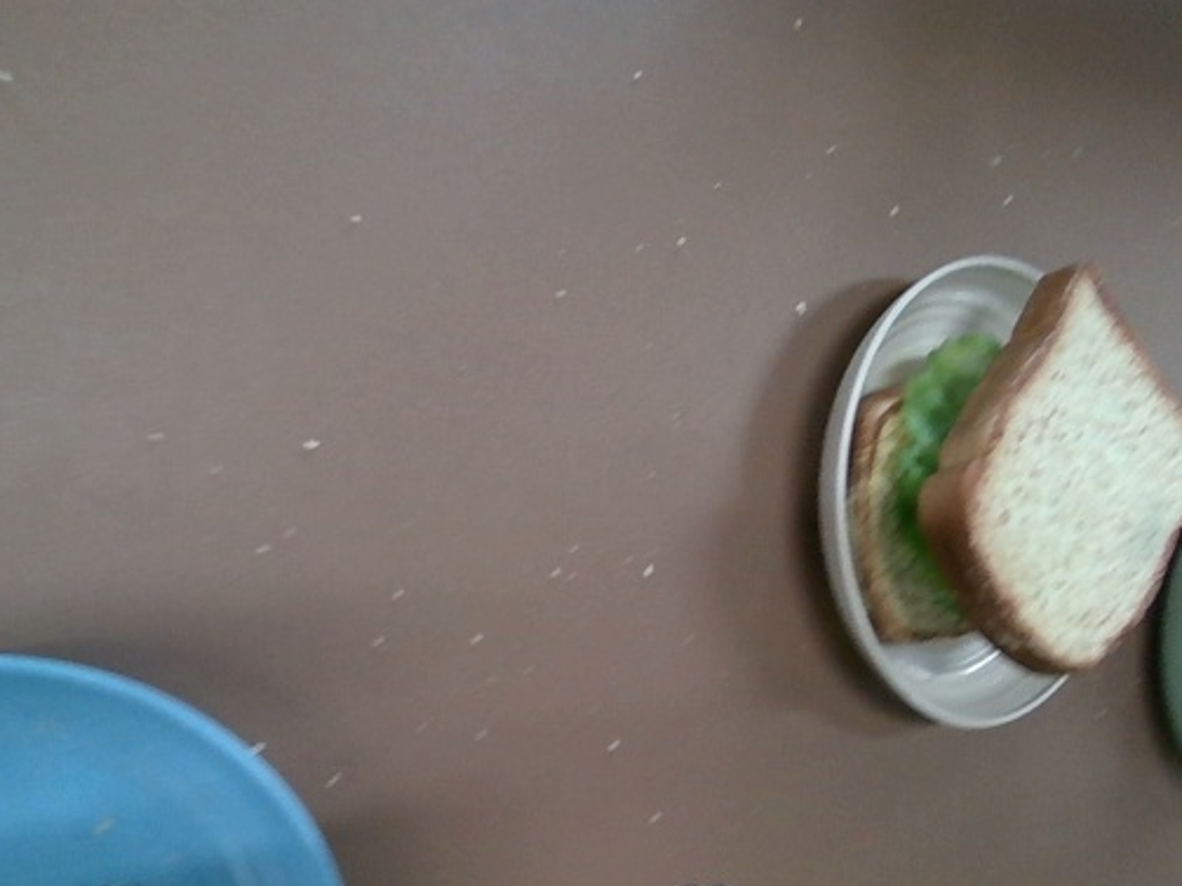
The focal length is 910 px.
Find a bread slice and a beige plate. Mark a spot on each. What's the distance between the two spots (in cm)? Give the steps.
Bread slice: at (1075, 471), depth ~ 34.5 cm
Beige plate: at (962, 682), depth ~ 39.7 cm
Offset in the image plane ~ 8.9 cm
Depth offset = 39.7 - 34.5 = 5.2 cm
Total distance = sqrt(offset in the image plane**2 + depth offset**2) = sqrt(8.9**2 + 5.2**2) = 10.3 cm
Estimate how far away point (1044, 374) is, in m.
0.335
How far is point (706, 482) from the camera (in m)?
0.343
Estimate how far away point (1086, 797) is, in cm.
47.2
